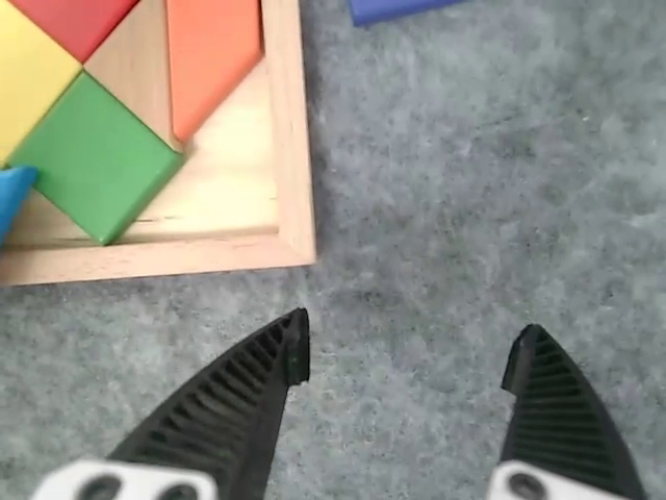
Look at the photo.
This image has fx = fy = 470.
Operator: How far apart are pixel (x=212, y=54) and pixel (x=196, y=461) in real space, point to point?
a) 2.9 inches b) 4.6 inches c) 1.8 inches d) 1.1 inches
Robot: b
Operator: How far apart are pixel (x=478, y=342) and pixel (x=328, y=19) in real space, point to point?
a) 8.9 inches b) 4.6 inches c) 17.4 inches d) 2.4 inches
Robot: b
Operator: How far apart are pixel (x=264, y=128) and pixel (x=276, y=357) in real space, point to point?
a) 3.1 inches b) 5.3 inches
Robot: a
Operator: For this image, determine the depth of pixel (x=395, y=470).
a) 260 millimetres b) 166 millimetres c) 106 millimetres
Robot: b
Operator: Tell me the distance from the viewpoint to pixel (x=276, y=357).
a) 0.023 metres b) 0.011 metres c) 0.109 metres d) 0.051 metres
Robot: c
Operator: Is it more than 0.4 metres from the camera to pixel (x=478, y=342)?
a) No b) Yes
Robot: a
